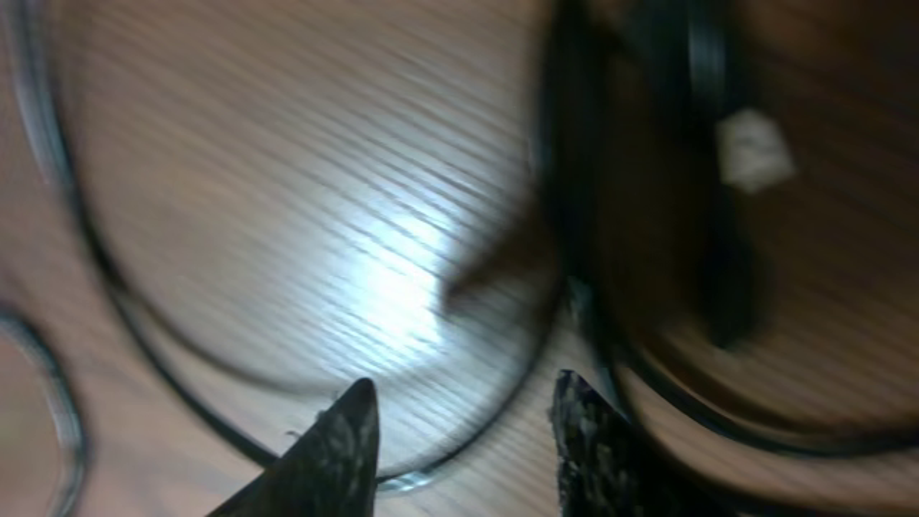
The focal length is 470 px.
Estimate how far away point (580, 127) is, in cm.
9.3
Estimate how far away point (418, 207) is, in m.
0.107
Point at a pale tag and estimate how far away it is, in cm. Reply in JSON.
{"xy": [754, 150], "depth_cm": 8.8}
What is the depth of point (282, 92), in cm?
10.5
